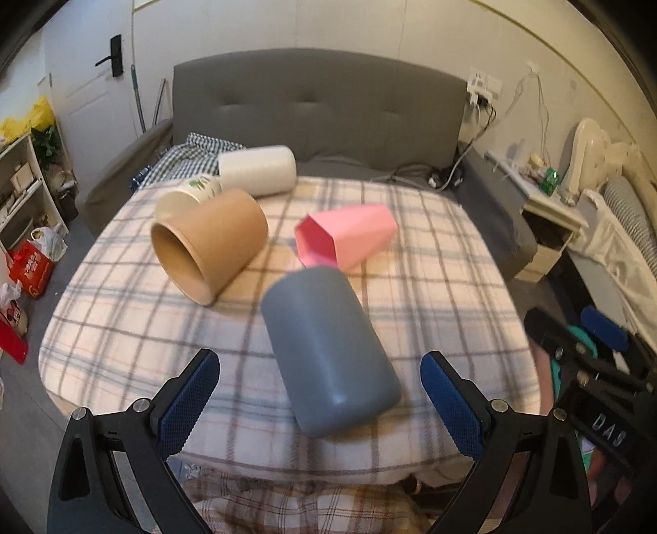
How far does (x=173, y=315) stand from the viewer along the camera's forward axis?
8.30 inches

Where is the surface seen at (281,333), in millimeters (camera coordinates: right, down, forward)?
(-24, 33, 156)

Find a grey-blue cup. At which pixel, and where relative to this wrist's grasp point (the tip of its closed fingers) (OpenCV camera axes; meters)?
(328, 349), offset (0.005, 0.003, 0.007)

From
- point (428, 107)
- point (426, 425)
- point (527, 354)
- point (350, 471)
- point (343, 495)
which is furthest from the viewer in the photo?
point (428, 107)

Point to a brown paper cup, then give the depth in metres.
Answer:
(209, 242), 0.181 metres

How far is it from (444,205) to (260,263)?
0.315m

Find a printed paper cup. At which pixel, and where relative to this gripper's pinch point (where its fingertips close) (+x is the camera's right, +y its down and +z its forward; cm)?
(187, 195), offset (-14.0, -12.6, 10.1)

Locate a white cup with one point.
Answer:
(258,170)

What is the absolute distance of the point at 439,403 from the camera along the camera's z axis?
0.281 ft

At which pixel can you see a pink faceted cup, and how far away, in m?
[349, 236], 0.215 m

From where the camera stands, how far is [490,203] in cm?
60.3

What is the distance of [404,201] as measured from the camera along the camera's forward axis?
14.28 inches

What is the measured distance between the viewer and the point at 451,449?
149mm

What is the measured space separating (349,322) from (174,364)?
0.151 meters

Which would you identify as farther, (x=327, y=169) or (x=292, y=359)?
(x=327, y=169)

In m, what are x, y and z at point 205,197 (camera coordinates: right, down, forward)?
(-0.128, -0.094, 0.254)

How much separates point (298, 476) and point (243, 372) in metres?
0.092

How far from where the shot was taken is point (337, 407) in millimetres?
118

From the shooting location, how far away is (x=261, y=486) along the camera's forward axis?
0.265 m

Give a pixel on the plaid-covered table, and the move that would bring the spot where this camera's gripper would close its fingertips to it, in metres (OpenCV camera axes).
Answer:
(431, 296), offset (0.119, -0.019, 0.118)

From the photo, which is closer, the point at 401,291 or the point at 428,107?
the point at 401,291

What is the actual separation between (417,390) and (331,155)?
2.850 feet

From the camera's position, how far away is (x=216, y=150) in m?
0.790
